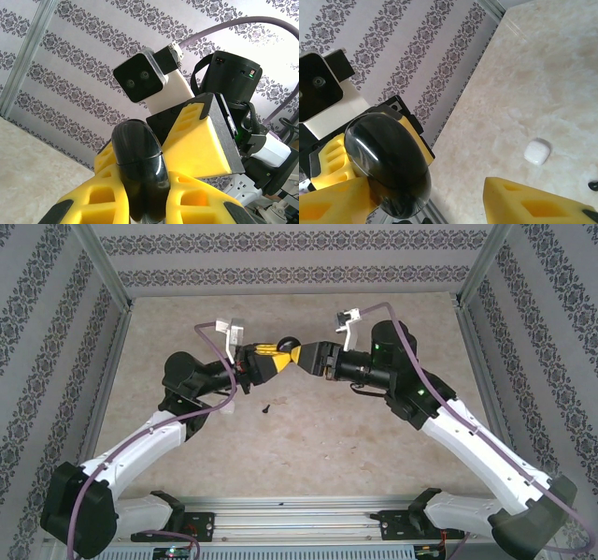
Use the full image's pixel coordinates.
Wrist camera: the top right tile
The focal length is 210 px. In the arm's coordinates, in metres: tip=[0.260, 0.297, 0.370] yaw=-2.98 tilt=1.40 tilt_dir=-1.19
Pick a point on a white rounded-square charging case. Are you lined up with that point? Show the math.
White rounded-square charging case: pixel (537, 151)
Where the gripper would land if lowered straight down: (426, 187)
Offset right in the picture ≈ -0.058 m (measured in the arm's xy plane; from this camera angle, the point appears right of the landing spot)
Offset up in the picture ≈ 0.207 m
Picture right, in the arm's axes = (cos(yaw), sin(yaw)) = (cos(-2.98), sin(-2.98)) = (-0.987, -0.161)
Picture up, in the arm's axes = (-sin(yaw), cos(yaw)) = (0.161, -0.987)
Move = offset right × picture right + offset up × picture up = -0.058 × (-0.987, -0.161) + 0.207 × (0.161, -0.987) = (0.091, -0.195) m
New position = tip + move = (0.260, 0.297) + (0.091, -0.195) = (0.351, 0.102) m
Distance to move = √(0.091² + (-0.195)²) = 0.215 m
Lined up (within 0.02 m)? 0.215 ≥ 0.02, so no
